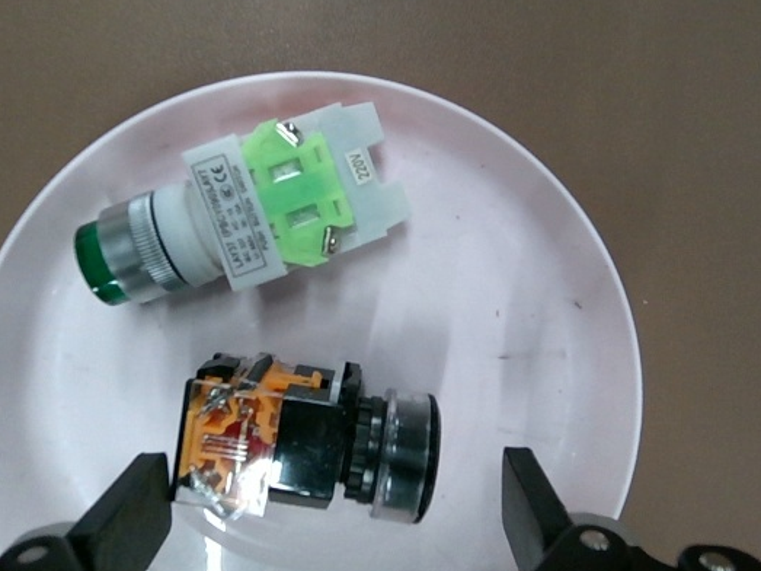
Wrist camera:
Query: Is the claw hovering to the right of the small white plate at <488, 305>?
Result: No.
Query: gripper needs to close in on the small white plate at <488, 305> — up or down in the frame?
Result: up
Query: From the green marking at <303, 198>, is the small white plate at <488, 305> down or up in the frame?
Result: down
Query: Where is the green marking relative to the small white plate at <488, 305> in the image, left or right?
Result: left
